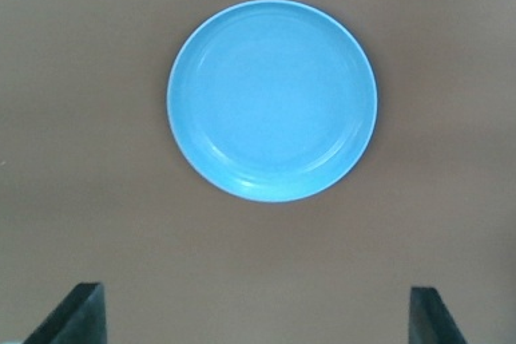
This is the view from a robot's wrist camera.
Is the gripper going to be short of the blue plate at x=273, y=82 even after moving 0.8 m in the direction it points? Reply YES or NO. NO
in gripper frame, up/down to the blue plate? 0.048 m up
